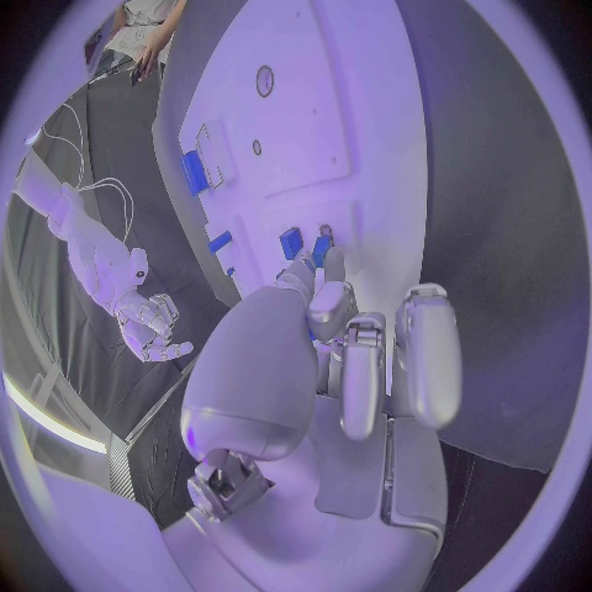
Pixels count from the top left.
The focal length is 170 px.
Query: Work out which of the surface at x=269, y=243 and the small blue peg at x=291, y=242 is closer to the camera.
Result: The small blue peg at x=291, y=242, by the look of it.
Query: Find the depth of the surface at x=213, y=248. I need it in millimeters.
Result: The depth is 235 mm.
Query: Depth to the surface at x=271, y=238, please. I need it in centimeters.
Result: It's 20 cm away.
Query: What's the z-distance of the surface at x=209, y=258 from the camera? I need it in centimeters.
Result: Estimated at 49 cm.
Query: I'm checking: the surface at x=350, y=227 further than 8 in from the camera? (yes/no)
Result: No
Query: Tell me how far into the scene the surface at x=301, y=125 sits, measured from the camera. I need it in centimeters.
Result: 10 cm from the camera.
